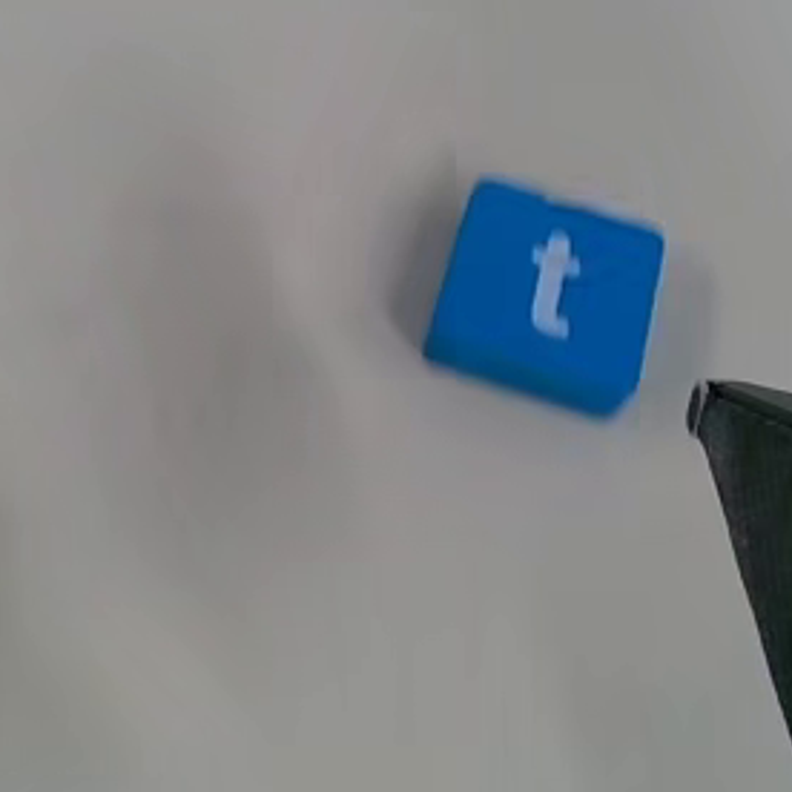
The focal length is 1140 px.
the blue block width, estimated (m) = 0.031
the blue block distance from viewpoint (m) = 0.171
